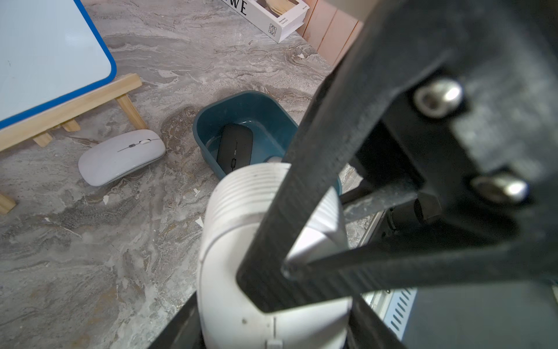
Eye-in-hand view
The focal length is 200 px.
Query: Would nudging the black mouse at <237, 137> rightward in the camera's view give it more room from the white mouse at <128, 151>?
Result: yes
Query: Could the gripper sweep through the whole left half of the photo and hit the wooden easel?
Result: yes
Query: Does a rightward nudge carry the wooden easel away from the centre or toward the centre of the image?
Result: toward the centre
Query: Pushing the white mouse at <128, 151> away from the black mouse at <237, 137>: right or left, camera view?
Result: left
